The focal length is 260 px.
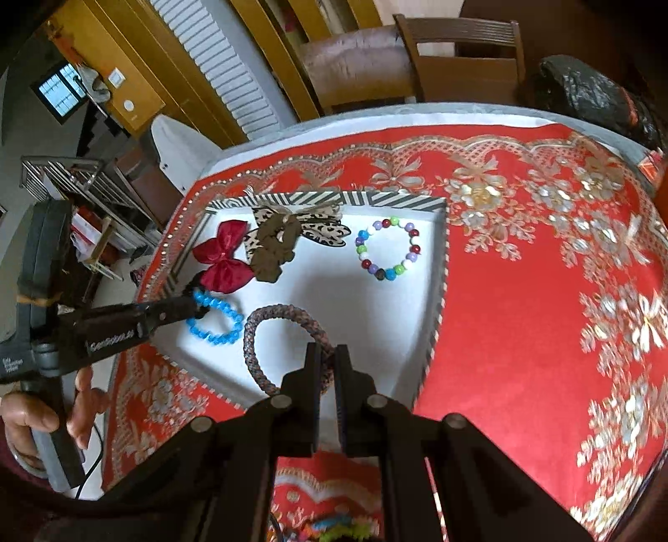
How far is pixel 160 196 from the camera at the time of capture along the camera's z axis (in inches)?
35.06

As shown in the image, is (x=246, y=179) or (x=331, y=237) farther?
(x=246, y=179)

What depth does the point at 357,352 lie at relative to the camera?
0.691 feet

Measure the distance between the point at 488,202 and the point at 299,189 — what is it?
0.248m

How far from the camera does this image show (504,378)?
0.156m

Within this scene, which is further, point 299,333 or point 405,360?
point 299,333

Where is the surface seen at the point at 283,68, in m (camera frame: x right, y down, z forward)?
(-0.143, -0.792, 0.673)

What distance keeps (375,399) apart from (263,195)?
286 mm

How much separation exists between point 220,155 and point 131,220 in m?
1.988

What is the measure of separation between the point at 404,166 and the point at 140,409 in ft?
1.656

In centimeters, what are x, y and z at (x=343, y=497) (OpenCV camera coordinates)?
(1.7, 17.4, 15.6)

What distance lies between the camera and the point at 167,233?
0.448 metres

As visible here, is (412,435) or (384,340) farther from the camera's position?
(384,340)

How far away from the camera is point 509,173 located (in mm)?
233

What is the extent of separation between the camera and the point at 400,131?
1.097ft

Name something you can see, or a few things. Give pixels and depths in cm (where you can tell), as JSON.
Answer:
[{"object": "multicolour bead bracelet", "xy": [388, 250]}, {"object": "brown scrunchie", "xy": [278, 242], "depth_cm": 28.0}, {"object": "red bow", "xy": [223, 257], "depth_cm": 30.4}, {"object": "blue bead bracelet", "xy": [215, 321]}, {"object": "grey braided bracelet", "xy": [272, 346]}]

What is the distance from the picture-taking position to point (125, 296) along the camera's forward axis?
1.883 meters

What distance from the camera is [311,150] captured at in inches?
15.21
